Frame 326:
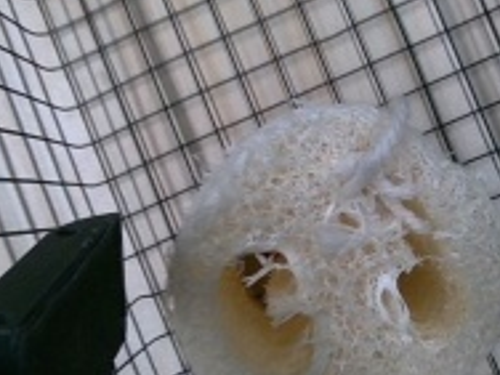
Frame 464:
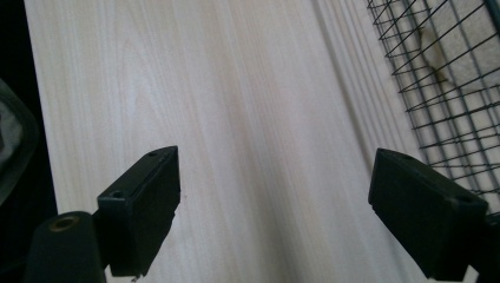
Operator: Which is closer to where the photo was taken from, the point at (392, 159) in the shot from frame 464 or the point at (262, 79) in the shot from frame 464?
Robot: The point at (392, 159) in the shot from frame 464.
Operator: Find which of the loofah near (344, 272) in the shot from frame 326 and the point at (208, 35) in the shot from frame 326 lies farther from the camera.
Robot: The point at (208, 35) in the shot from frame 326.
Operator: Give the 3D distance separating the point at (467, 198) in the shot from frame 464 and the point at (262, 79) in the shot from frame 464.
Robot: Approx. 140 millimeters.
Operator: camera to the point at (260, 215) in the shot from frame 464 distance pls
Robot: Approx. 169 millimeters.
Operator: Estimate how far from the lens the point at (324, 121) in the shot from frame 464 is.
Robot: Approx. 177 millimeters.
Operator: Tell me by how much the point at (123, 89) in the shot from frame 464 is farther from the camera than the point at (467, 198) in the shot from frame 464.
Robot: Approx. 120 millimeters.
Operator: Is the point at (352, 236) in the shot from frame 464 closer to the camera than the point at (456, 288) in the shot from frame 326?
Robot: No.
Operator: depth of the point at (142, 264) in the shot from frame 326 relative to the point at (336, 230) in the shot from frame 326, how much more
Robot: Approx. 91 millimeters.
